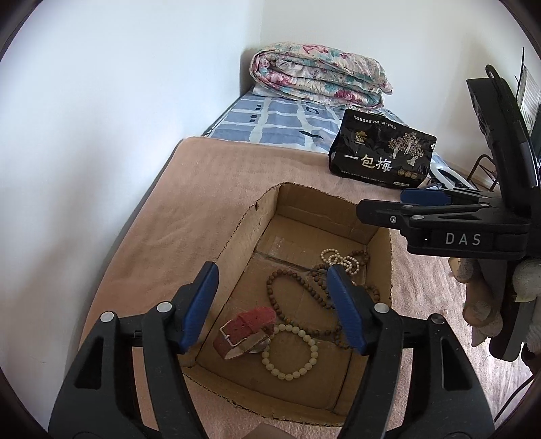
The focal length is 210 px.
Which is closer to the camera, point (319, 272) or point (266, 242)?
point (319, 272)

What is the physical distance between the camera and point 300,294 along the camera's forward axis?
0.761 feet

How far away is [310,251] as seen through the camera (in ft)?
0.915

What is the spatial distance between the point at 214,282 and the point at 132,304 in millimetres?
177

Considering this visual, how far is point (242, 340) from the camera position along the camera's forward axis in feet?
0.465

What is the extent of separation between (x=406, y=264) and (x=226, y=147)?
1.431 ft

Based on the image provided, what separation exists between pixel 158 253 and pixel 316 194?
0.234 metres

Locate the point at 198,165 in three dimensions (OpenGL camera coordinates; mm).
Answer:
(-147, 95, -398)

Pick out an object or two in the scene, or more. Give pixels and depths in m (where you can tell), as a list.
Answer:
- black snack bag (382, 157): 0.384 m
- red watch strap (248, 329): 0.146 m
- folded floral quilt (318, 76): 0.846 m
- white pearl necklace (341, 260)
- pale bead bracelet (290, 354)
- open cardboard box (236, 233): 0.218 m

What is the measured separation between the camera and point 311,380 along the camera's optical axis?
158 mm

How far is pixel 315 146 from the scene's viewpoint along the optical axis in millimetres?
538

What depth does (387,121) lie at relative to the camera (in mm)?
340

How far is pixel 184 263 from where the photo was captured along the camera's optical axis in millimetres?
248

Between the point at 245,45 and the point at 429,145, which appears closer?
the point at 429,145

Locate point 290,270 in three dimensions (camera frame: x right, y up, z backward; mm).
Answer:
(25, -72, -254)

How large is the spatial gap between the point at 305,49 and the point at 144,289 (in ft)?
3.488

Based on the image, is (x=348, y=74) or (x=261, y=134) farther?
(x=348, y=74)

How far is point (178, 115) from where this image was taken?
1.329 feet
